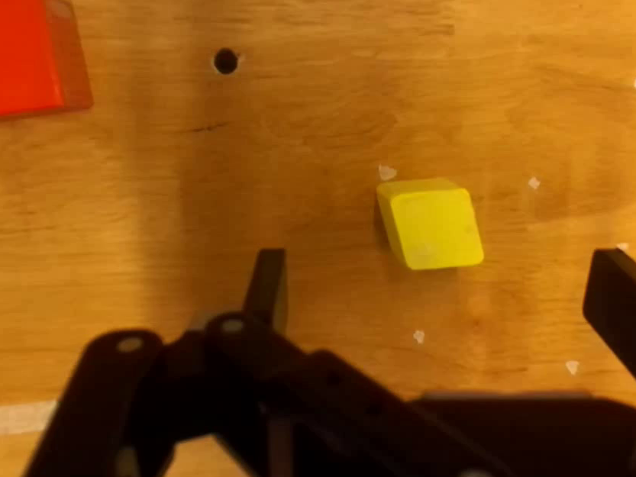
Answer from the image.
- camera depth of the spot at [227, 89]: 9.8 in.
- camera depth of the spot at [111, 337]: 4.2 in.
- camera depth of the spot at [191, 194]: 10.1 in.
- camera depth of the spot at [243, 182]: 10.1 in.
